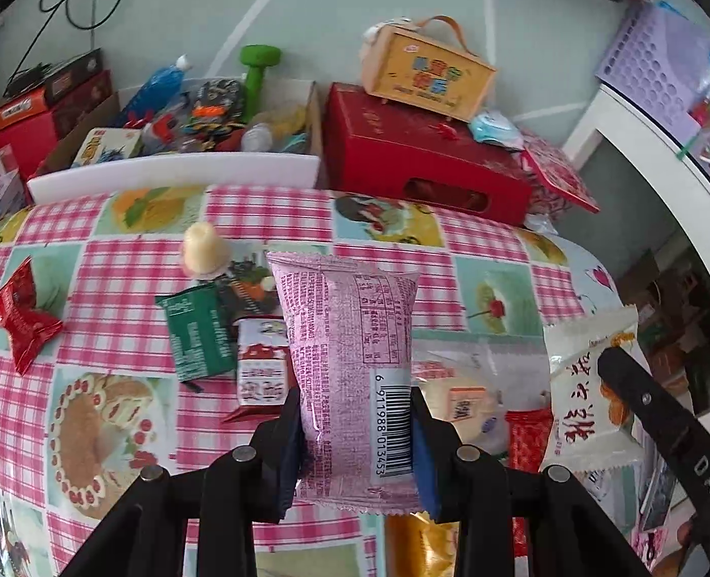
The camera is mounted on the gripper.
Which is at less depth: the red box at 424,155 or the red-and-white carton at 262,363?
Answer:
The red-and-white carton
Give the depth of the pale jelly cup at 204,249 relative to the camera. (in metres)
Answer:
Roughly 0.224 m
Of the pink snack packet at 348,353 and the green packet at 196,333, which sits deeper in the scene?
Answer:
The green packet
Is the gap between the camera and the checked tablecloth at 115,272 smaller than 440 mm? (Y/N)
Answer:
Y
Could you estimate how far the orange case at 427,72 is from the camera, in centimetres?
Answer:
Roughly 42.1 cm
